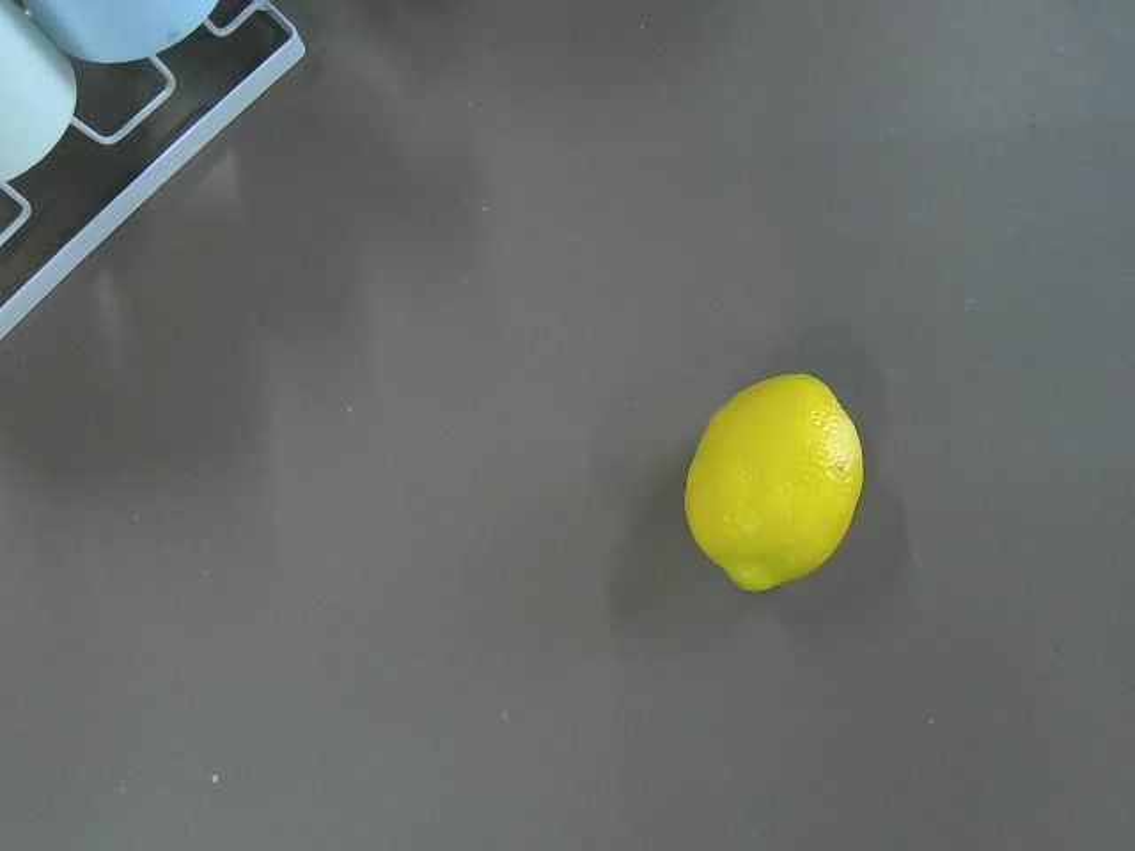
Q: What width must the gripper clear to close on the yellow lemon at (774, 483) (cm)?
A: For the yellow lemon at (774, 483), the width is 8 cm.
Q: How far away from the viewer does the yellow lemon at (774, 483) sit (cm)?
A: The yellow lemon at (774, 483) lies at roughly 31 cm from the camera.
